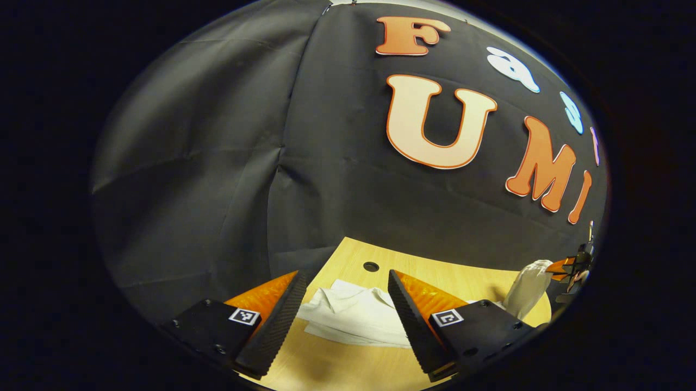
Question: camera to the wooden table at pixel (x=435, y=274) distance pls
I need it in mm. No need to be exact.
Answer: Approximately 543 mm.

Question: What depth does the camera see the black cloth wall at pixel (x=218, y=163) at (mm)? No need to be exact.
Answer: Approximately 374 mm.

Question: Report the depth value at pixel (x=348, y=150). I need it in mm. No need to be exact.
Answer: Approximately 550 mm.

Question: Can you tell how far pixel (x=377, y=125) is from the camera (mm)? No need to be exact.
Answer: Approximately 499 mm.

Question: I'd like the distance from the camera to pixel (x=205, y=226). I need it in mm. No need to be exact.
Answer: Approximately 373 mm.

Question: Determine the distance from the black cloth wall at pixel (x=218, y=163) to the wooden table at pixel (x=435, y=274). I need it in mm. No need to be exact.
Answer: Approximately 834 mm.

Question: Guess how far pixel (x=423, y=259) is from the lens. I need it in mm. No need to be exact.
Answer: Approximately 630 mm.

